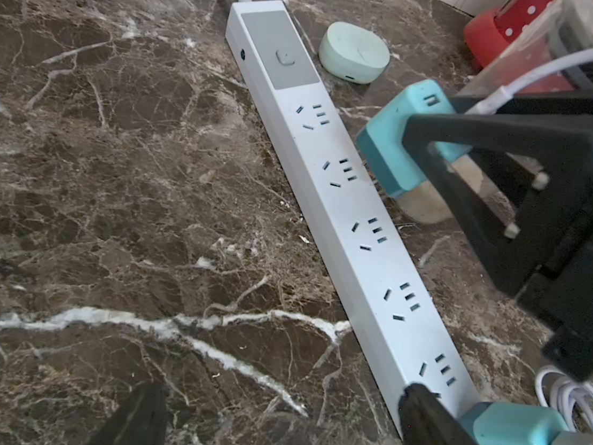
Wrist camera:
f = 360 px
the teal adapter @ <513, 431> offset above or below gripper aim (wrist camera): down 0.078 metres
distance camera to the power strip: 0.208 metres
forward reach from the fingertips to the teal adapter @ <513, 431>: 0.041 metres
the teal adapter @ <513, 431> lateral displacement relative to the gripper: right 0.109 metres
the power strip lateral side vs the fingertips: right
